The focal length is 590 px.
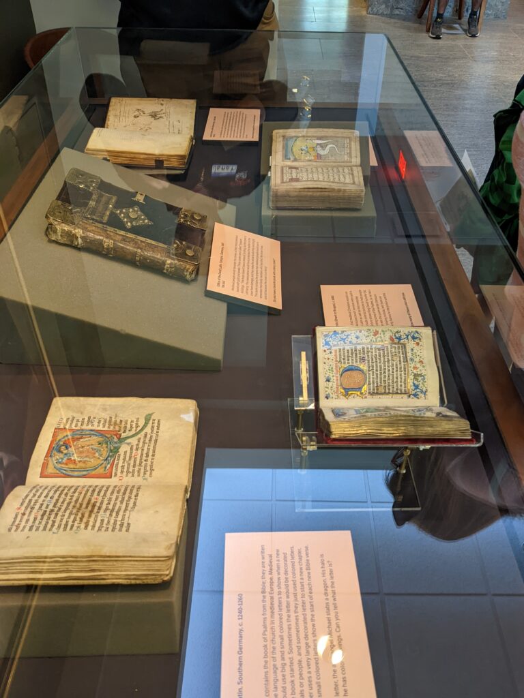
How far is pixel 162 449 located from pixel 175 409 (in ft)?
0.32

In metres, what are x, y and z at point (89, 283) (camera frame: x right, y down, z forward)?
(-0.34, -0.13, 1.18)

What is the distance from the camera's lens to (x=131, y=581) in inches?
30.2

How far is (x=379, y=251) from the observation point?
1470mm

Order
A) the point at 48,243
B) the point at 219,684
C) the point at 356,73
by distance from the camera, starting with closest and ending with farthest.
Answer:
the point at 219,684 < the point at 48,243 < the point at 356,73

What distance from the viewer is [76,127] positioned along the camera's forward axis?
1.72m

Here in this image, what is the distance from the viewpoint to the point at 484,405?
1021 mm

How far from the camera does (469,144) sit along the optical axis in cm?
304

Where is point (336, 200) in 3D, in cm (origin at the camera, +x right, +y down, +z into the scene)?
(19, -39, 155)

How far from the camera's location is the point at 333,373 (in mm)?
1040

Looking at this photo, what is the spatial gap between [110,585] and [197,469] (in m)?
0.24

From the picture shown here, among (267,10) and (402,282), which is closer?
(402,282)

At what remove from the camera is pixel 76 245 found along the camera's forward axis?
122cm

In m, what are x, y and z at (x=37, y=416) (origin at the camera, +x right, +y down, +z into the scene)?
(-0.39, 0.12, 1.04)

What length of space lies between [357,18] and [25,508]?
5.48 metres

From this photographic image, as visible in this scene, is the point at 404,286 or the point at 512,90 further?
the point at 512,90

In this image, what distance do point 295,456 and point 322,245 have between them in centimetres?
69

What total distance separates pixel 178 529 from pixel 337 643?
25 cm

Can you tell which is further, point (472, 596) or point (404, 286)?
point (404, 286)

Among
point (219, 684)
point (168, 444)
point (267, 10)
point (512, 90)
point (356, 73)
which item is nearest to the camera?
point (219, 684)

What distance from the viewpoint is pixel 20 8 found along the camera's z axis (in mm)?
2947

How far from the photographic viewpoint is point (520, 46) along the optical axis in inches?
179

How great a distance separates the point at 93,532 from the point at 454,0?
5.66 meters
